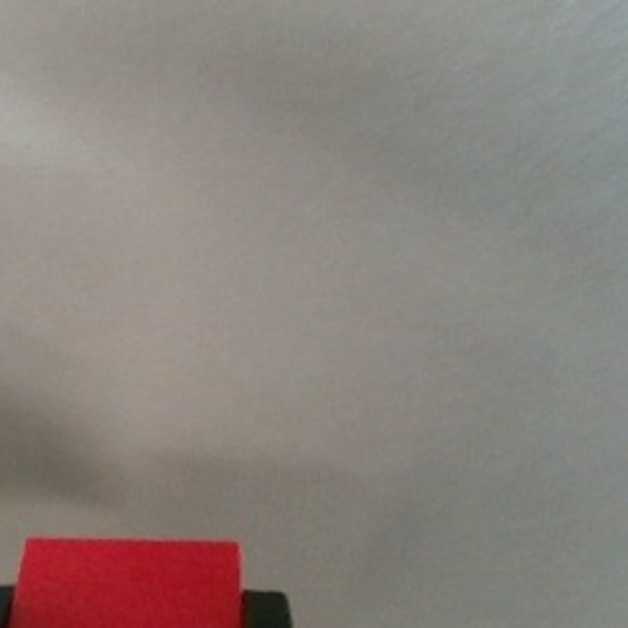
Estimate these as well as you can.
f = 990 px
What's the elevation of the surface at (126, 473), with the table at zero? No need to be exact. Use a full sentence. The surface at (126, 473) is 0 centimeters above the table.
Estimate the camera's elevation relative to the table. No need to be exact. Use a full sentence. The camera is 17 centimeters above the table.
